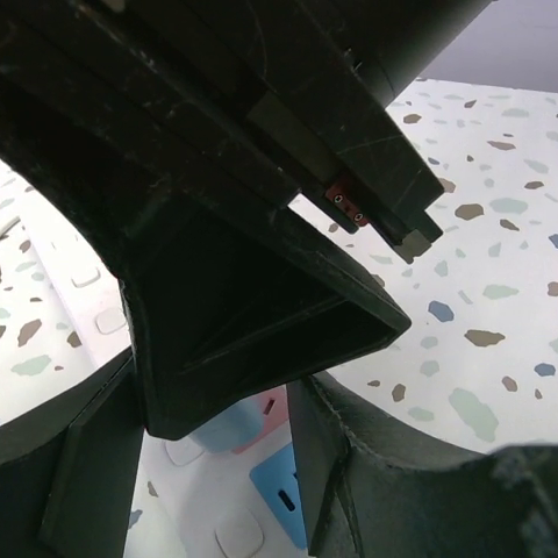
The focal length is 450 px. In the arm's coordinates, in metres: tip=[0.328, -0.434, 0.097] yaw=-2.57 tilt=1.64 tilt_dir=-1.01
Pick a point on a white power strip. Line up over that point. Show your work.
White power strip: at (221, 516)
Going straight down, the gripper lands at: (250, 467)
Error right in the image ≈ -0.013 m
Error up in the image ≈ -0.020 m
Image right, in the arm's axes = (cos(yaw), sin(yaw)) = (cos(-2.57), sin(-2.57)) = (-0.841, -0.541)
Image up, in the arm's axes = (-sin(yaw), cos(yaw)) = (0.541, -0.841)
Move = error right × image right + error up × image up = -0.013 × (-0.841, -0.541) + (-0.020) × (0.541, -0.841) = (0.000, 0.024) m
New position = tip + move = (0.328, -0.434) + (0.000, 0.024) = (0.328, -0.410) m
Distance to move = √(0.000² + 0.024²) = 0.024 m
Lined up before the move (within 0.02 m)? 0.024 ≥ 0.02, so no
